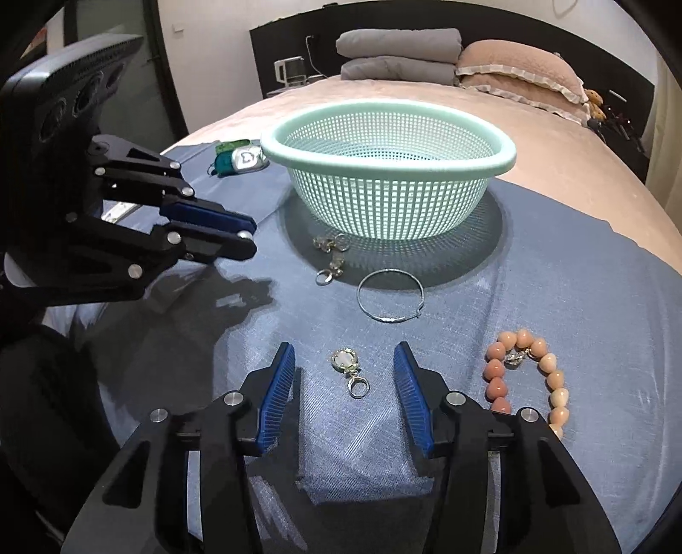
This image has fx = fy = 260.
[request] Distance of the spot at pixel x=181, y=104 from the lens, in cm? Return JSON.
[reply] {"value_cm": 124.0}
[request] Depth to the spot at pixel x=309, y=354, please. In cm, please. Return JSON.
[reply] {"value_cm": 14.2}
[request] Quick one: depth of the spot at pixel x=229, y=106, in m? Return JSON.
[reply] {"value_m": 1.597}
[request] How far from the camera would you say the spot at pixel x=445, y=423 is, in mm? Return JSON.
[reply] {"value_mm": 68}
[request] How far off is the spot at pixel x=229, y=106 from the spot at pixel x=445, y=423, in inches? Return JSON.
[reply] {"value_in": 90.6}
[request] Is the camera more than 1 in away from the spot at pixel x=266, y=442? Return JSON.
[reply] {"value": true}
